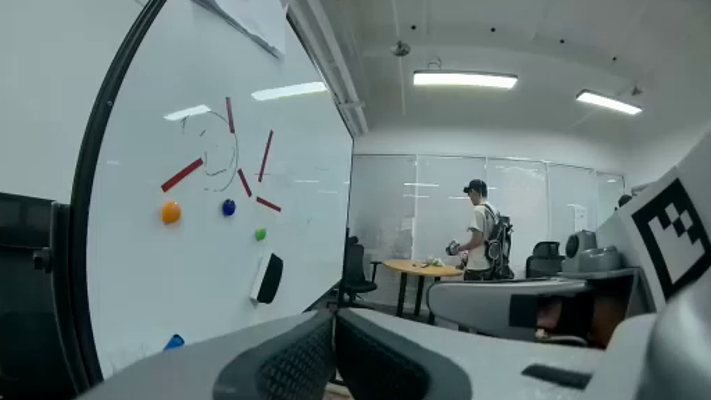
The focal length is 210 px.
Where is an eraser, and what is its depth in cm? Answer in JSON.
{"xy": [268, 279], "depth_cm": 44.5}
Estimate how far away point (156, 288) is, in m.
0.23
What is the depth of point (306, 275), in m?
0.72
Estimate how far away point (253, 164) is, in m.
0.42
